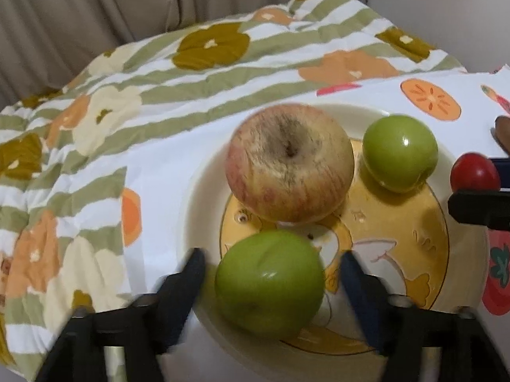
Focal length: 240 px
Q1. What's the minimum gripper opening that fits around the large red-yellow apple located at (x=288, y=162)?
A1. 7 centimeters

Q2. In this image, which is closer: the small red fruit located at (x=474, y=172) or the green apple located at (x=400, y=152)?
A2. the small red fruit

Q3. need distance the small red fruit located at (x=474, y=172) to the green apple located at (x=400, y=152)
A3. 5 centimeters

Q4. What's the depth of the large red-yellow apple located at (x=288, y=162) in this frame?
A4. 11 centimeters

